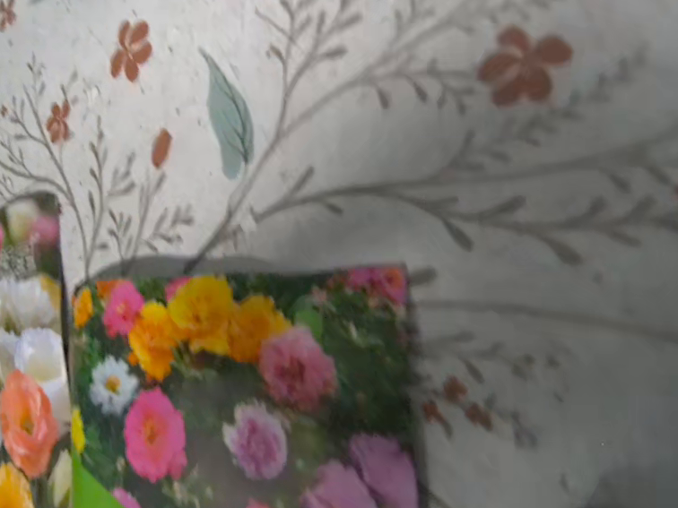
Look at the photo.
the spot at pixel 625,290 range from camera = 102 mm
the spot at pixel 602,242 distance from viewpoint = 103 mm
estimated depth of the spot at pixel 242,329 = 136 mm
the spot at pixel 422,305 depth (from camera) = 120 mm
depth to the spot at pixel 5,382 = 193 mm
distance camera to the spot at pixel 472,469 = 115 mm
